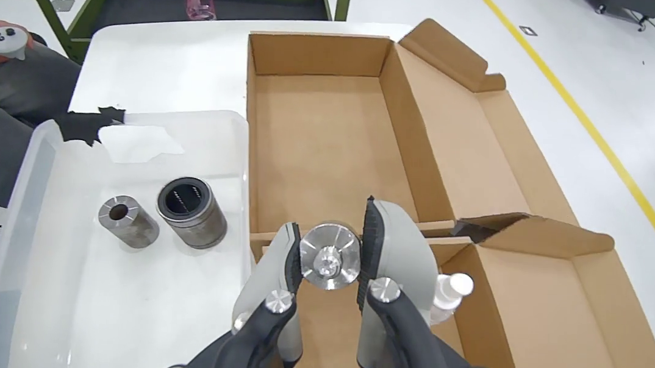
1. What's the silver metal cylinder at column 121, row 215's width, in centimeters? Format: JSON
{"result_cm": 3.7}
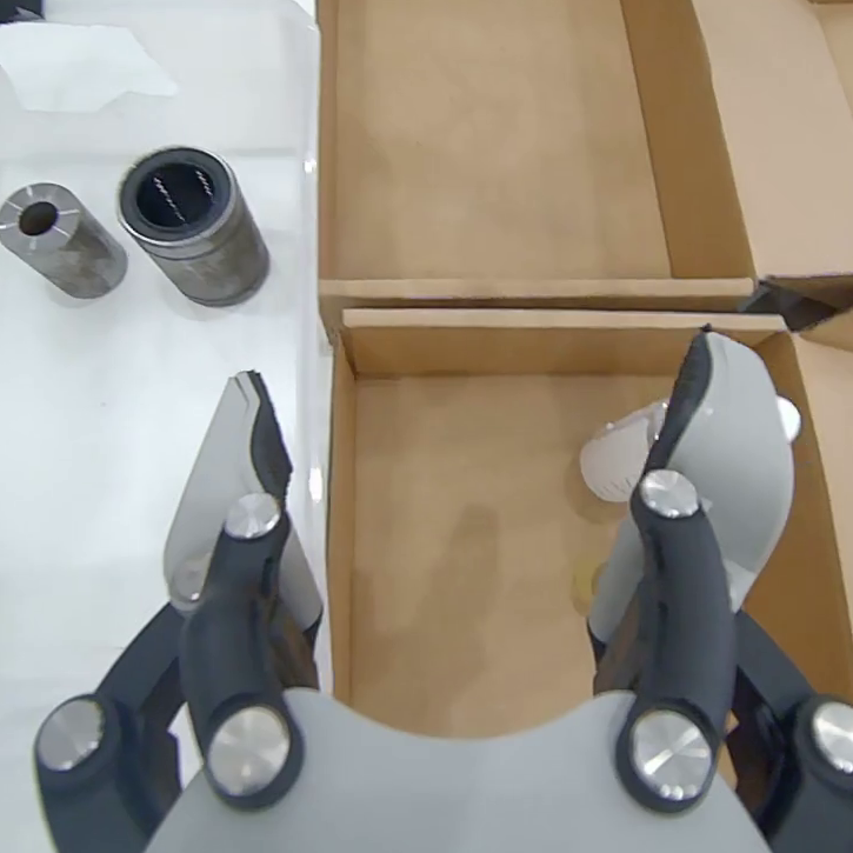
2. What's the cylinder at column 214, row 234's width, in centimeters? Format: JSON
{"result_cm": 4.6}
